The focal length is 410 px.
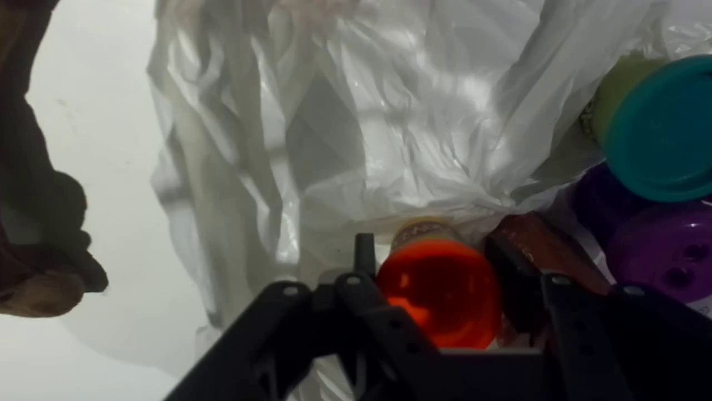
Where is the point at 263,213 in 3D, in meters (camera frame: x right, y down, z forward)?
(-0.029, 0.003, 0.126)

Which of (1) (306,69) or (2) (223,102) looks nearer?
(2) (223,102)

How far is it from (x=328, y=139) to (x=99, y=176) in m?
0.132

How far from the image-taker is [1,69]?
0.613ft

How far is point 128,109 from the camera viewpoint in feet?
0.677

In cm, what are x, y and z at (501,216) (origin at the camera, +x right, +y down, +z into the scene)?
(7.1, 0.7, 20.2)

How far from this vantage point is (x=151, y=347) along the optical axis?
0.947 ft

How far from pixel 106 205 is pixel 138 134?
0.173 feet

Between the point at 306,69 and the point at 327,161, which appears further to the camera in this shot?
the point at 327,161

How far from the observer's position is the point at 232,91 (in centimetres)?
11.2

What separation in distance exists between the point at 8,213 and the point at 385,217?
22.2 centimetres

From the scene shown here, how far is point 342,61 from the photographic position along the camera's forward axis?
16.9 centimetres

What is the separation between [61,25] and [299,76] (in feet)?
0.386

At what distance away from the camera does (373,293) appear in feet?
0.388

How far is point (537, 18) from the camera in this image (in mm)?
171

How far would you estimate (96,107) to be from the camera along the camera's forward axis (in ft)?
0.678

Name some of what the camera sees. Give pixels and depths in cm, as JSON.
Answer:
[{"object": "red-lidded tub", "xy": [440, 295], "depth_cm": 15.3}]

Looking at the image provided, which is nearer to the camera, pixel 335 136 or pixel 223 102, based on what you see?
pixel 223 102
